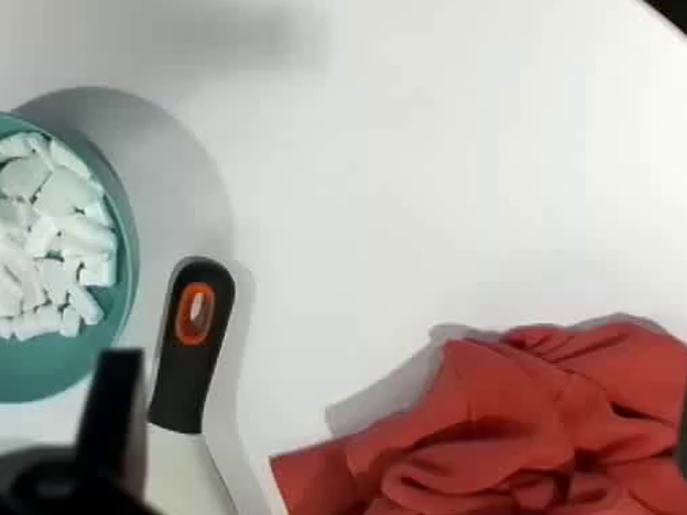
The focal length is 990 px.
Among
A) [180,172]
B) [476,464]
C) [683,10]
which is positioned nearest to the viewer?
[476,464]

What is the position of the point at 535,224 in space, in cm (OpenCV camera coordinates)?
(10.4, -1.8, 56.6)

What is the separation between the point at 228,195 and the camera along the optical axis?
1.921ft

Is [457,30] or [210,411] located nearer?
[457,30]

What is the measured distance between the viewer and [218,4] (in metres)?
0.55

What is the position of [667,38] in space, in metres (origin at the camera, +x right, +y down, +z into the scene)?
(0.162, -0.111, 0.530)

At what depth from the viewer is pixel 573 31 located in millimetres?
535

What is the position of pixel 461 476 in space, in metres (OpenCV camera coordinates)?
(0.061, 0.116, 0.535)

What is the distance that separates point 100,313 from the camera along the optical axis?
0.59m

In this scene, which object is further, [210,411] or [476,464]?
[210,411]

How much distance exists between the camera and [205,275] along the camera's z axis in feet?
1.92

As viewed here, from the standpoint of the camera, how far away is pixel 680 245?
0.56 metres

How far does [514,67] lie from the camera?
1.786 feet

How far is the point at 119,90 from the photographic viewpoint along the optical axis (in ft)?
1.89

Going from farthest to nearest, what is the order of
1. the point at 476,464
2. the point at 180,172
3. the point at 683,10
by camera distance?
the point at 683,10, the point at 180,172, the point at 476,464

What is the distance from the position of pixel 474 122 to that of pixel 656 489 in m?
0.22

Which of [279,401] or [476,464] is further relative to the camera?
[279,401]

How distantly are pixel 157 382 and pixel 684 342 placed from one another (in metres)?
0.30

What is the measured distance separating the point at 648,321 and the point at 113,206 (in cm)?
30.3

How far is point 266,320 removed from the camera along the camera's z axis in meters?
0.60

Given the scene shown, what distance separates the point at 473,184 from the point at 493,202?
0.049 ft

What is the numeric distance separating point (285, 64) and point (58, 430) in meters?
0.28

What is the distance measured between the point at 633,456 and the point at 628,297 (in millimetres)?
86
